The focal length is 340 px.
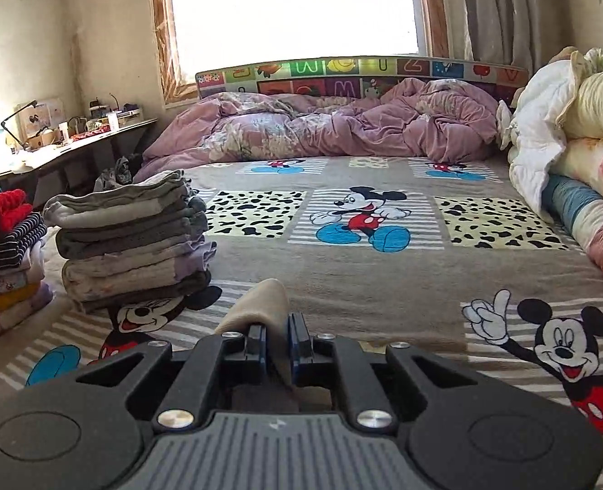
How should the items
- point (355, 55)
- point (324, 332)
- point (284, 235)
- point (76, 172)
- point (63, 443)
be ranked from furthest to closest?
1. point (76, 172)
2. point (355, 55)
3. point (284, 235)
4. point (324, 332)
5. point (63, 443)

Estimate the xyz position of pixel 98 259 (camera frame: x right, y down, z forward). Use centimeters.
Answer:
(-31.1, 2.4, 45.8)

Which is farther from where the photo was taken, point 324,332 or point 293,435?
point 324,332

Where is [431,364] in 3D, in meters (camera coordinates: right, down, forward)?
(0.035, 0.031, 0.081)

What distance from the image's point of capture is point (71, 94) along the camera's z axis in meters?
1.701

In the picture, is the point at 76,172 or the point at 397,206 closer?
the point at 397,206

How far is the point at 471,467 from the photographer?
0.042m

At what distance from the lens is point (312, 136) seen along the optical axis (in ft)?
4.246

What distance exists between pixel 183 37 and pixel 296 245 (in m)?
1.630

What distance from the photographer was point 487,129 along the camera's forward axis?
1089 millimetres

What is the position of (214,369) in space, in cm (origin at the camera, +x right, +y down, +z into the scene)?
(-2.0, 3.0, 7.6)

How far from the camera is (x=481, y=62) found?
4.171ft

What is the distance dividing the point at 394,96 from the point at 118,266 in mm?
1372

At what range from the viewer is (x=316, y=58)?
1451 millimetres

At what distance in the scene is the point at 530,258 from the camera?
1.719 ft

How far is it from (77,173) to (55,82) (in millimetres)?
657

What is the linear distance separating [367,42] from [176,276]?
1551mm

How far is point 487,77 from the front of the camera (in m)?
1.298

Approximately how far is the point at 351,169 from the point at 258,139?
0.456m

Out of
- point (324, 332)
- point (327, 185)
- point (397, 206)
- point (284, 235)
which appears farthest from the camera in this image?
point (327, 185)

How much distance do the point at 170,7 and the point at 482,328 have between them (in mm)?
2052

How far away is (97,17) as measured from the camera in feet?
4.906

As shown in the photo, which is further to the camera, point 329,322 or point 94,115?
point 94,115
